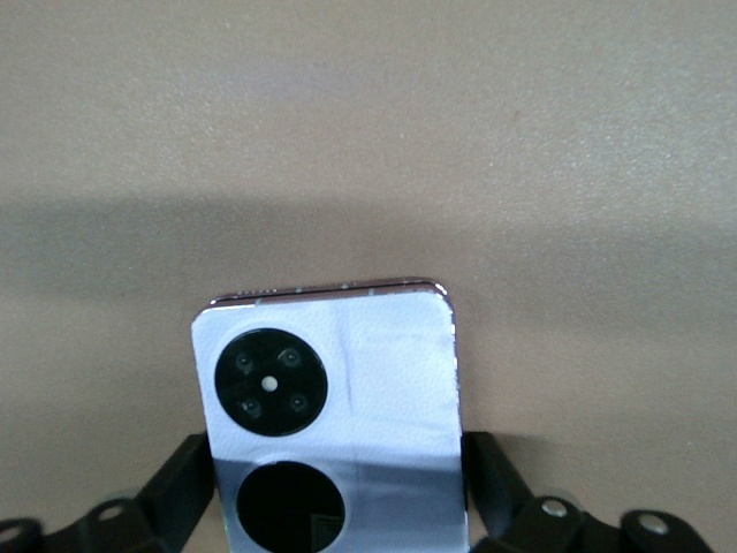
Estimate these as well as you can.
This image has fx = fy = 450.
[request] Tell me if the spot at [471, 113] is beyond 5 cm from the camera. Return a boolean.
[reply] true
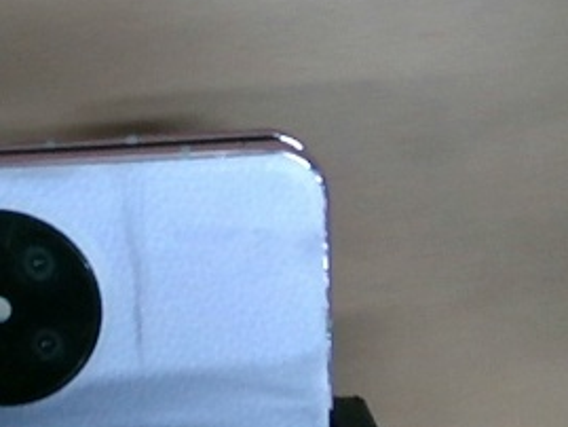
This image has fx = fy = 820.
[request] Tell me if the spot at [102, 155] is beyond 9 cm from the camera. Return a boolean.
[reply] true
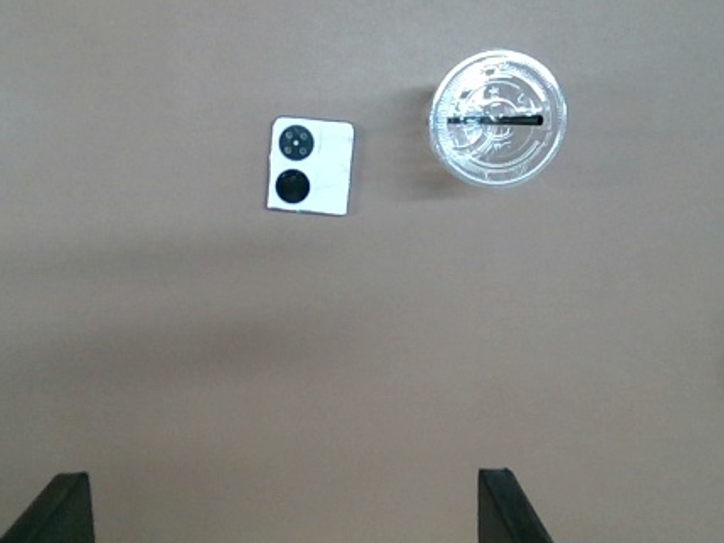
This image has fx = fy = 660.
[request] Tell me if the spot at [222, 225] is beyond 30 cm from the camera. Return a boolean.
[reply] true
